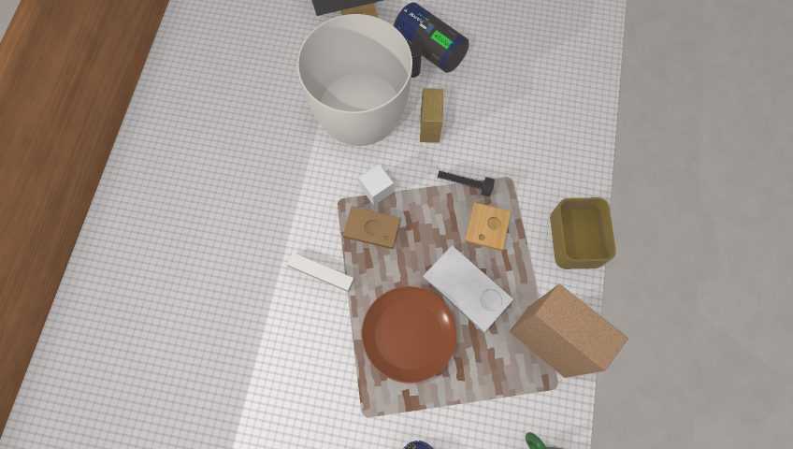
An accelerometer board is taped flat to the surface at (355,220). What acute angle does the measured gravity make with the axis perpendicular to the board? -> 0 deg
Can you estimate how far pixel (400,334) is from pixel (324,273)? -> 5.8 in
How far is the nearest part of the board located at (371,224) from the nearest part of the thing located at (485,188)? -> 3.5 in
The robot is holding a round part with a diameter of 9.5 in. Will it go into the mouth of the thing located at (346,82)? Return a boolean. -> false
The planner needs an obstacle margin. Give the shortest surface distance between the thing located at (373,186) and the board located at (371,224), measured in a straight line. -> 0.5 in
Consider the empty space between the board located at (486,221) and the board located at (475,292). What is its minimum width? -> 0.8 in
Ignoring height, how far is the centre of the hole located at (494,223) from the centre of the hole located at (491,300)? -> 4.9 in
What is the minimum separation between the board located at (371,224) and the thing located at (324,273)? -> 2.2 in
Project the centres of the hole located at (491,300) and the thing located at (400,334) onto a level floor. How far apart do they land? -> 5.3 in
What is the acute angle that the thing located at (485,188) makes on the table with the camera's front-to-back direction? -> 75 deg
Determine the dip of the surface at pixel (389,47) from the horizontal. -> 87 deg
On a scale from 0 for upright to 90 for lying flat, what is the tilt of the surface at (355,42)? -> 5 deg
